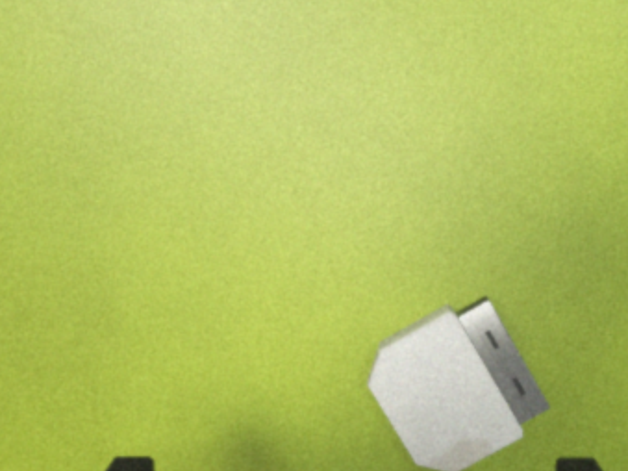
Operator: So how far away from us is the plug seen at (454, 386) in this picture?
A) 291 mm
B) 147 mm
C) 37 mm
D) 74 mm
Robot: B)
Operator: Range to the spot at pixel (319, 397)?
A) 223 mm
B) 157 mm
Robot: B)
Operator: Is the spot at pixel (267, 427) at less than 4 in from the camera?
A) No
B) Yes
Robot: A)
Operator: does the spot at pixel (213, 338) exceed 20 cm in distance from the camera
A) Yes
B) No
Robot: B)
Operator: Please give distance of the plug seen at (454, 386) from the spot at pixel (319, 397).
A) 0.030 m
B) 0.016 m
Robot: A)
